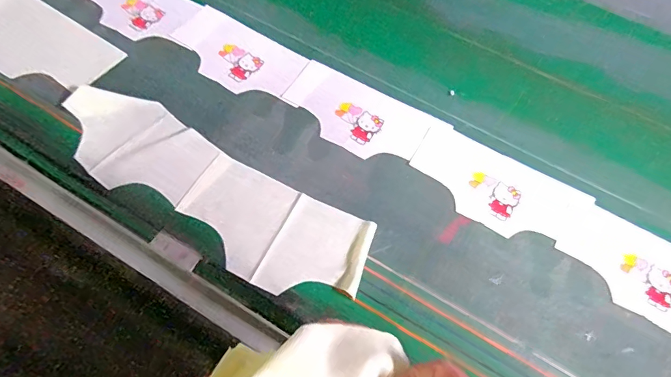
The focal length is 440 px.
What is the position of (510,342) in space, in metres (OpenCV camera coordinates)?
(0.237, 0.209, 0.588)

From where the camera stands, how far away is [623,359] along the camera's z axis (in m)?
0.576

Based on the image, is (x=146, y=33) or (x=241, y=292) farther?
(x=146, y=33)

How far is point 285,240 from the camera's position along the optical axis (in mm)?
644

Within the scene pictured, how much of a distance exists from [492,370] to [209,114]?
0.600m

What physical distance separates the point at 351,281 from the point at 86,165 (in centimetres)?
44.0

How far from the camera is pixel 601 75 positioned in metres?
0.855

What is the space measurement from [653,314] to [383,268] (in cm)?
38.4

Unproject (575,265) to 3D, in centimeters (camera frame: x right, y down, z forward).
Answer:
(35.3, 11.4, 63.1)

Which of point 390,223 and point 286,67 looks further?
point 286,67

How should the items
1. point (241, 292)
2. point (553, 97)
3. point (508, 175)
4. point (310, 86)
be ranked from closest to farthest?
point (241, 292) → point (508, 175) → point (310, 86) → point (553, 97)

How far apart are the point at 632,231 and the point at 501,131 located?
323mm

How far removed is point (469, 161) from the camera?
708 millimetres

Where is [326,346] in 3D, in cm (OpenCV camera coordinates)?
(-0.7, 12.7, 35.8)

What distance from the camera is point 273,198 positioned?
0.685m

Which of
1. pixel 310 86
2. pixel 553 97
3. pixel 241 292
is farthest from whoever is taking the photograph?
pixel 553 97

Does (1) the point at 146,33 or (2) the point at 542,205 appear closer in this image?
(2) the point at 542,205

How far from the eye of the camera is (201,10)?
870mm

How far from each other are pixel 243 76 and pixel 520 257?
1.823 feet

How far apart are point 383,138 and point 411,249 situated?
0.637 ft

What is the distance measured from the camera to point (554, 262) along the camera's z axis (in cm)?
63.5

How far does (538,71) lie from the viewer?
0.877 metres

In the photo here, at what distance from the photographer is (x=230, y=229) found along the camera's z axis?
669mm
